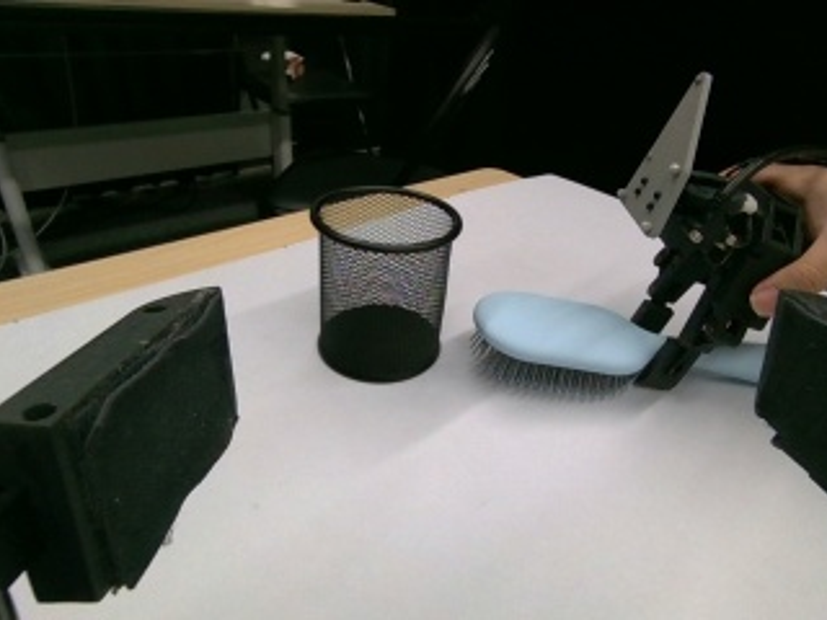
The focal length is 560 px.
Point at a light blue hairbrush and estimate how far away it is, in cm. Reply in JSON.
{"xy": [562, 347], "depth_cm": 35.0}
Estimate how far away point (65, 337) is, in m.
0.360
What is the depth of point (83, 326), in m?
0.371
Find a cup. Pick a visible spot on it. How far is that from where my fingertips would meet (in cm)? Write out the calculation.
Where the fingertips would meet: at (510, 342), depth ~ 11.2 cm
Cup: at (388, 226), depth ~ 37.8 cm
Forward = object depth - fingertip depth = 37.8 - 11.2 = 26.6 cm
Right of the fingertips ~ -5.7 cm
Down from the fingertips ~ -6.3 cm
Straight-line distance = sqrt(forward**2 + right**2 + down**2) = sqrt(26.6**2 + (-5.7)**2 + (-6.3)**2) = 27.9 cm
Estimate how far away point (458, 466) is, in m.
0.306
